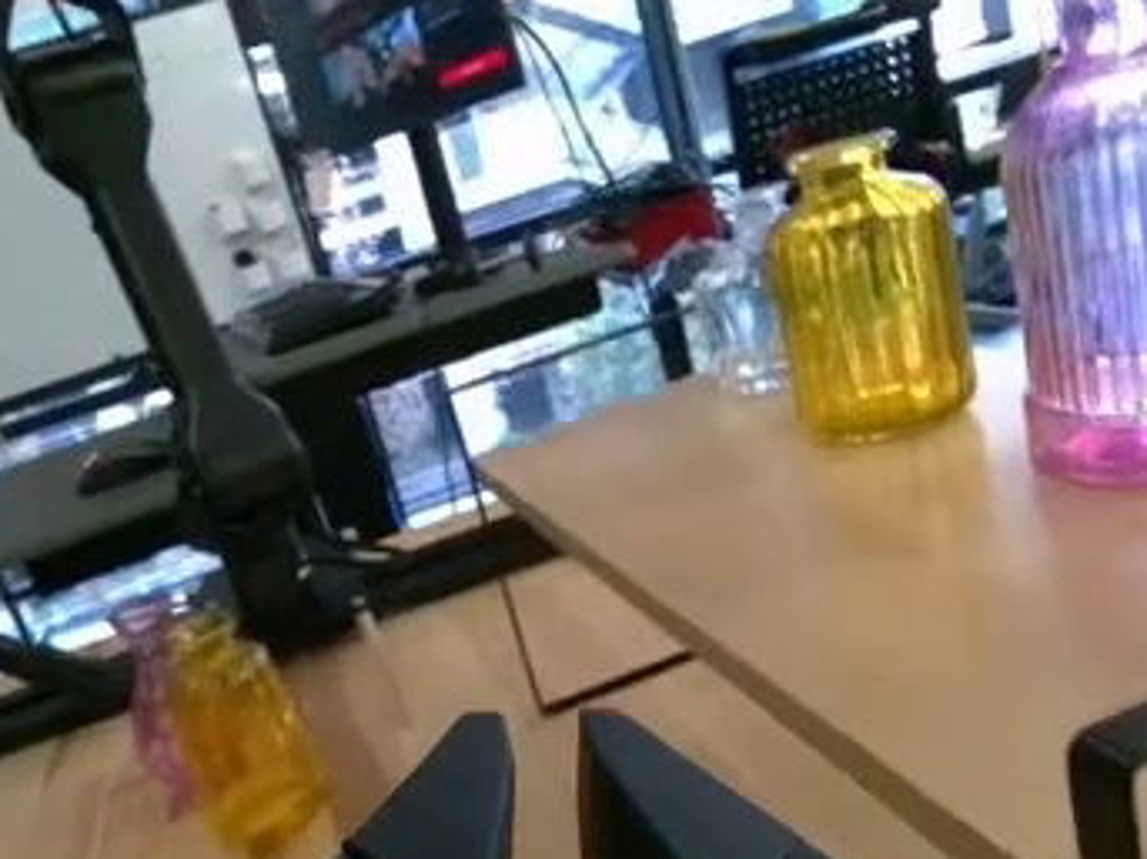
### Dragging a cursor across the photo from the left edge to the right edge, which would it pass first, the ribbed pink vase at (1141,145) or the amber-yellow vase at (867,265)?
the amber-yellow vase

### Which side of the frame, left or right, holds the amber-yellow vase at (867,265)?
right

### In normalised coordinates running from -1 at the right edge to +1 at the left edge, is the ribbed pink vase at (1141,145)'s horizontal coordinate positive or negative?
negative

